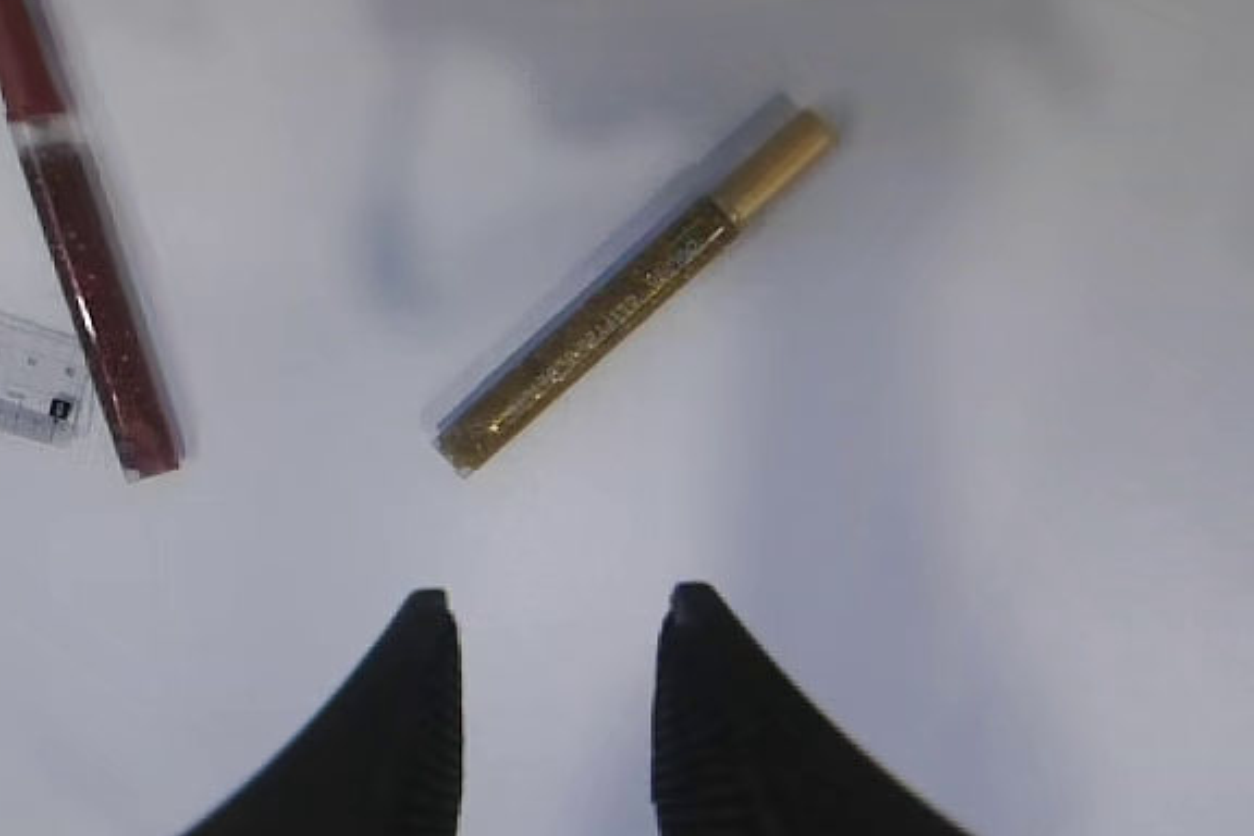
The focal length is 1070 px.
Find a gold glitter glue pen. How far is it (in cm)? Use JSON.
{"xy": [634, 290], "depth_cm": 27.6}
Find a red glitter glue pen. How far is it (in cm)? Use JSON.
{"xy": [77, 225], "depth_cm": 28.3}
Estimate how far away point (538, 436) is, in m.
0.296
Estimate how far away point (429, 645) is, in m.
0.101
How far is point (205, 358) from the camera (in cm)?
29.7
